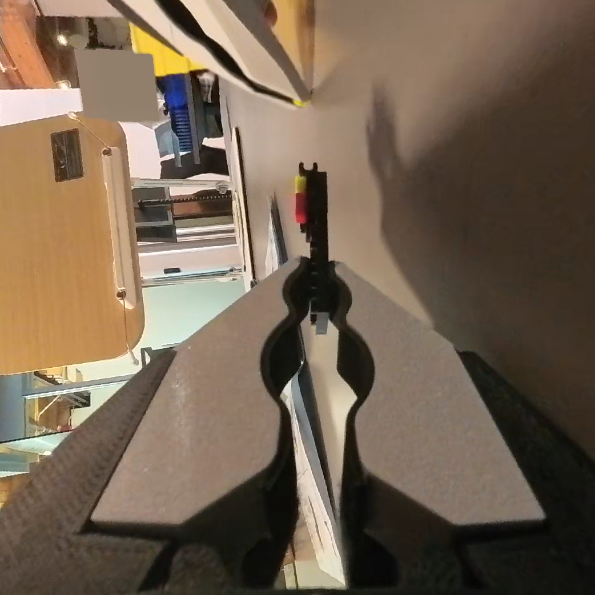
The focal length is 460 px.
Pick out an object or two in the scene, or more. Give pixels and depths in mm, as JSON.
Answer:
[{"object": "black lego plate", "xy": [318, 221], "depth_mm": 136}]

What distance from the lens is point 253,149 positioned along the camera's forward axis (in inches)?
17.90

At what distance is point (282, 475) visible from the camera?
7.1cm

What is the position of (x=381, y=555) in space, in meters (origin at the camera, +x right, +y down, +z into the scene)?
(0.035, 0.107, 0.184)

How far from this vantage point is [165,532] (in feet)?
0.207

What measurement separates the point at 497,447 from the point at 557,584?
0.071ft

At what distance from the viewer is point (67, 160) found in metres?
0.647

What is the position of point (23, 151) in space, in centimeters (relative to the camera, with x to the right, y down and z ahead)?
(-37.1, -19.7, 65.9)

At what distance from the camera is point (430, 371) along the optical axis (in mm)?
90

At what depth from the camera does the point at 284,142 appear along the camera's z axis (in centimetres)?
30.1

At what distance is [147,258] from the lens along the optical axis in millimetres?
4650

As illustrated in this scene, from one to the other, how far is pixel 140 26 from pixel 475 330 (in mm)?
232

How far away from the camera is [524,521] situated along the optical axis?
2.44 inches
